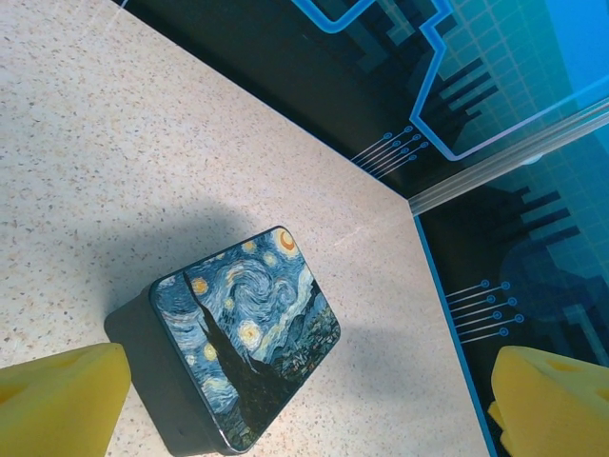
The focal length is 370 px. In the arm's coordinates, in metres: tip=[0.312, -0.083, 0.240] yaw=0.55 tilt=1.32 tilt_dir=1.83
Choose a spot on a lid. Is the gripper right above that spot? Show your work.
Lid: at (250, 321)
Spot straight below the gripper: below the image
Offset right in the image ≈ 0.098 m
Offset up in the image ≈ 0.099 m
Image right, in the arm's axes = (cos(yaw), sin(yaw)) = (cos(0.55), sin(0.55)) = (0.853, 0.523)
Image up, in the arm's axes = (-sin(yaw), cos(yaw)) = (-0.523, 0.853)
Move = offset right × image right + offset up × image up = 0.098 × (0.853, 0.523) + 0.099 × (-0.523, 0.853) = (0.032, 0.136) m
Target = tip + move = (0.312, -0.083) + (0.032, 0.136) = (0.344, 0.053) m
Distance to move = √(0.032² + 0.136²) = 0.140 m
Lined up (within 0.02 m)? 0.140 ≥ 0.02, so no
